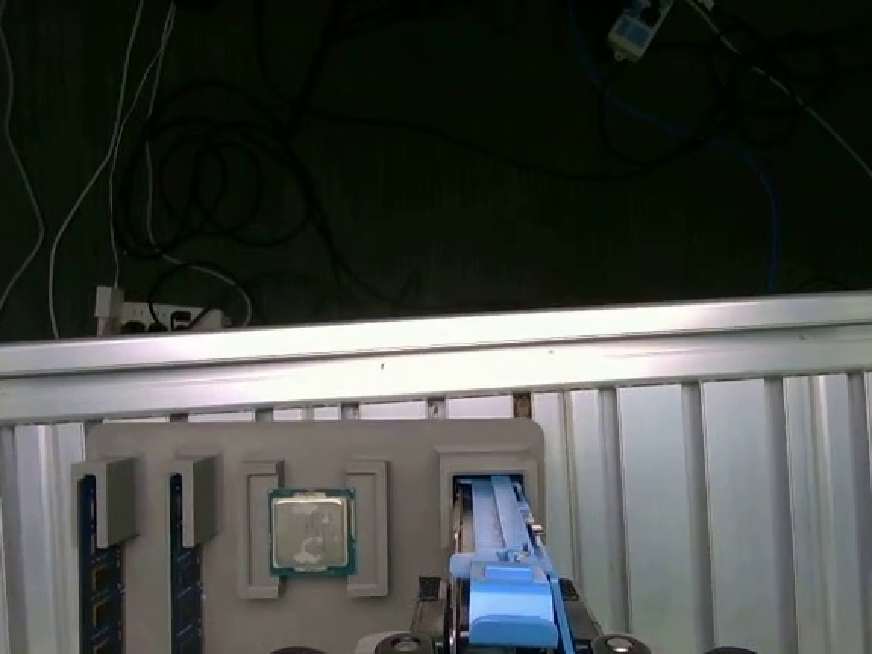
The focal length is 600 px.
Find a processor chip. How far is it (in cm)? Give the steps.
Location: (313, 531)
Endpoints: (269, 533), (355, 533)
Apparent span = 355 - 269 = 86 px
Physical span ~ 3.7 cm
Distance from the camera = focal length * physical span / apparent span = 600 * 3.7 / 86 = 25.8 cm
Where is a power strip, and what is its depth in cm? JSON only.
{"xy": [156, 319], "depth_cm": 108.6}
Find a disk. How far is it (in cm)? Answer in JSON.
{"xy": [496, 524], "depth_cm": 18.8}
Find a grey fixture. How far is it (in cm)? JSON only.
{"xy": [150, 446], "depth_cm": 27.0}
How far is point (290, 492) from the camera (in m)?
0.264
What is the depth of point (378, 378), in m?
0.279
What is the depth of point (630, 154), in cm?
111.8
